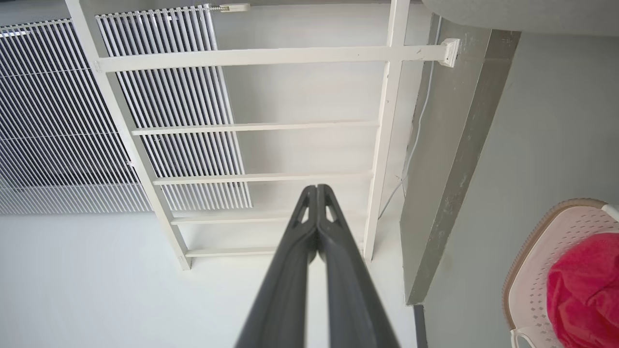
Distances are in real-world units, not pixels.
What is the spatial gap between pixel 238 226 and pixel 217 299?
333 mm

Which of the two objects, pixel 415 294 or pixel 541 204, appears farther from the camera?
pixel 415 294

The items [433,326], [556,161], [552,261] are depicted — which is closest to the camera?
[552,261]

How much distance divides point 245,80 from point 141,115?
0.377 m

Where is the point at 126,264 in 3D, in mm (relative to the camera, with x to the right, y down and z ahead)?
(-873, 441, 1111)

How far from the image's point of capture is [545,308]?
391 mm

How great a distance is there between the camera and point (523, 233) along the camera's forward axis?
52.2 centimetres

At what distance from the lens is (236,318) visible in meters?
1.036

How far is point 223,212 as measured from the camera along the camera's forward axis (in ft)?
3.334

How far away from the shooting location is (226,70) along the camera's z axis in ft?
2.915

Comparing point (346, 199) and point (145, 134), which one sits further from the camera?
point (346, 199)

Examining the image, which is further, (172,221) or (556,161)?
(172,221)

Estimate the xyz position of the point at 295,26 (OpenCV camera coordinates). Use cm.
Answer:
(-4.8, -51.6, 82.9)

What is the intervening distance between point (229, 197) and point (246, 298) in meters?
0.481

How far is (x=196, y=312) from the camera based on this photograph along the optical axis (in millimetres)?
1047

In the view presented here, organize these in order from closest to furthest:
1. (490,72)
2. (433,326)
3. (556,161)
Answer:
1. (556,161)
2. (490,72)
3. (433,326)

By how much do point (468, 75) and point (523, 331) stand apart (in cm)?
56.0

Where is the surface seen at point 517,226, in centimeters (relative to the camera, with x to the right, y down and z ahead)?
(48.6, 12.5, 53.8)

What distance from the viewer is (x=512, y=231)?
21.85 inches

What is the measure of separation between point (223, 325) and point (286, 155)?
79.9cm

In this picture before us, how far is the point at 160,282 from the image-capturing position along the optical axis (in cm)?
108.7

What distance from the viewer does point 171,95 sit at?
0.757 meters

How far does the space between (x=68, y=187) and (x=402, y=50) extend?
5.019 feet
